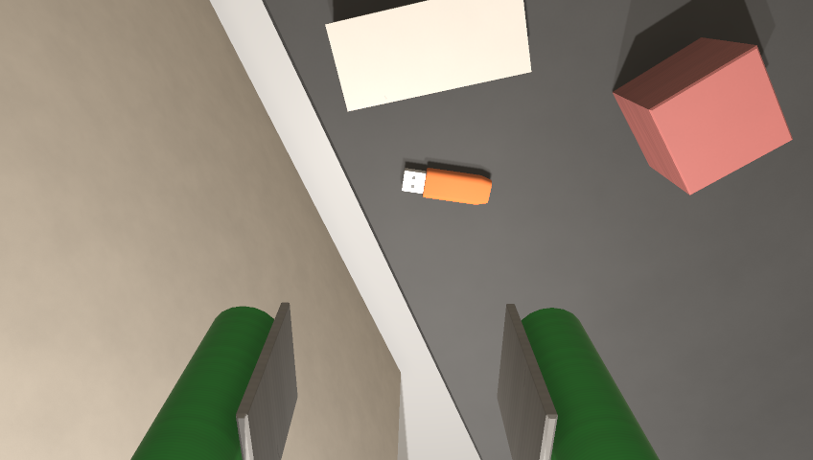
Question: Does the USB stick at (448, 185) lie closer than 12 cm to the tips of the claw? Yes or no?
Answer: No

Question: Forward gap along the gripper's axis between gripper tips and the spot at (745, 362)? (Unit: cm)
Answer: Roughly 19 cm

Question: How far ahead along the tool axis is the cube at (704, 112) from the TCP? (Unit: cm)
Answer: Roughly 14 cm

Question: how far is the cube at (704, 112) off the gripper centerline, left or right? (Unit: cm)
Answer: 13 cm to the right

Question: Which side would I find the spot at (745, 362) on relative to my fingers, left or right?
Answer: Right

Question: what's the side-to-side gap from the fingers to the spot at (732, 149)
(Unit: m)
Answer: 0.15 m to the right

